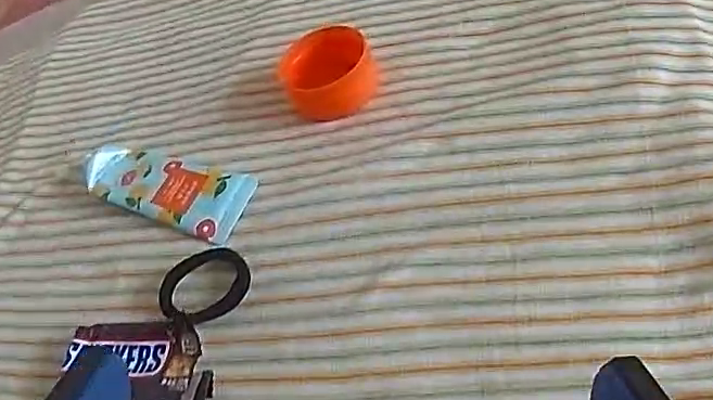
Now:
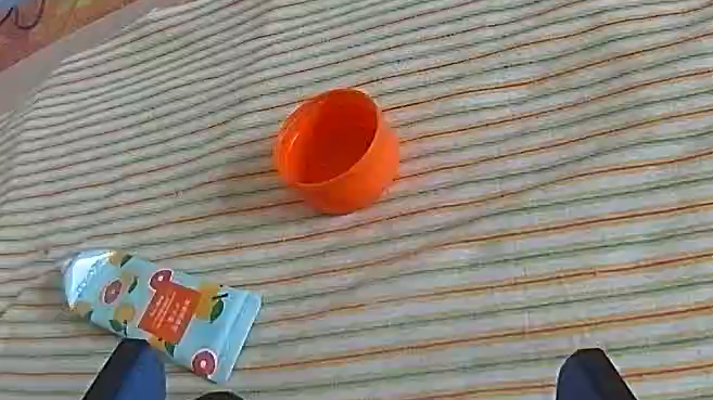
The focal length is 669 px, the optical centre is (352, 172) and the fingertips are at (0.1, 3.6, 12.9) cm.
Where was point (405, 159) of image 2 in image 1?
[382, 82]
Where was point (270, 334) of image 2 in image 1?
[264, 205]
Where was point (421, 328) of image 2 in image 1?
[387, 199]
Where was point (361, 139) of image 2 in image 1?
[351, 59]
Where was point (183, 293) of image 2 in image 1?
[192, 176]
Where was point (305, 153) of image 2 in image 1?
[304, 67]
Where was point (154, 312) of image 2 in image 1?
[166, 191]
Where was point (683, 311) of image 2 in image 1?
[593, 191]
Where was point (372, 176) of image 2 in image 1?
[357, 88]
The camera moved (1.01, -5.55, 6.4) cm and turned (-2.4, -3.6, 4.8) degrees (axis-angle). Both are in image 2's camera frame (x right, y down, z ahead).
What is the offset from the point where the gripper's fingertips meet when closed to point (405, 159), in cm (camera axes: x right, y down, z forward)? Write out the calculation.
Same point in image 1: (382, 82)
Lens distortion: small
With the camera's turn undone = (382, 82) rotated by (2.4, 3.6, -4.8) degrees = (416, 49)
Parallax in y = 49 - 159 = -110 px
Pixels from centre = 49 - 172 = -123 px
Depth = (focal length * move down - pixels from centre * move ahead) / parallax = (669 * (-5.55) - (-123) * 6.4) / (-110) = (-3712.95 - (-787.2)) / (-110) = -2925.75 / (-110) = 26.6 cm
Right of the camera = (x - centre x) * depth / focal length = (405 - 352) * 26.6 / 669 = 2.1 cm
Down from the camera = (y - centre y) * depth / focal length = (159 - 172) * 26.6 / 669 = -0.5 cm
Offset = (right, down, depth) - fingertips = (2.1, -0.5, 26.6) - (0.1, 3.6, 12.9) = (2.0, -4.1, 13.7) cm
Is that point where the fingertips would close? no
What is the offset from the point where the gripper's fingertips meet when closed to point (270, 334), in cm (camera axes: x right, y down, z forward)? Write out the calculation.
Same point in image 1: (264, 205)
Lens distortion: small
With the camera's turn undone = (264, 205) rotated by (2.4, 3.6, -4.8) degrees = (308, 182)
Parallax in y = 182 - 334 = -152 px
Pixels from centre = 182 - 172 = 10 px
Depth = (focal length * move down - pixels from centre * move ahead) / parallax = (669 * (-5.55) - 10 * 6.4) / (-152) = (-3712.95 - 64) / (-152) = -3776.95 / (-152) = 24.8 cm
Right of the camera: about -3.1 cm
Down from the camera: about 6.2 cm
Offset = (right, down, depth) - fingertips = (-3.1, 6.2, 24.8) - (0.1, 3.6, 12.9) = (-3.2, 2.6, 11.9) cm
Is that point where the fingertips would close? no
